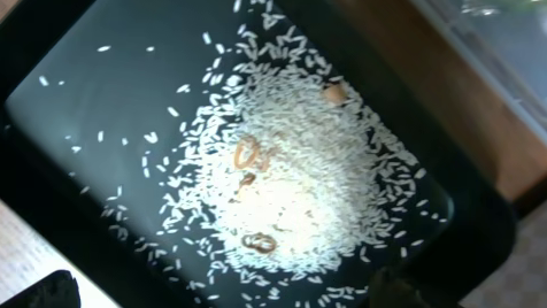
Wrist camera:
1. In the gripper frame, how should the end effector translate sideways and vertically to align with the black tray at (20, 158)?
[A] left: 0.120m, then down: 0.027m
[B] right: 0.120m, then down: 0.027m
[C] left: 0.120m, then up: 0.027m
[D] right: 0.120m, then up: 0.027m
A
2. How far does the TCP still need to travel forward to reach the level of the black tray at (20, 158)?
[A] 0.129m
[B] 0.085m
A
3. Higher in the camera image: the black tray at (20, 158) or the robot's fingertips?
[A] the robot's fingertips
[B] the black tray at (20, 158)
B
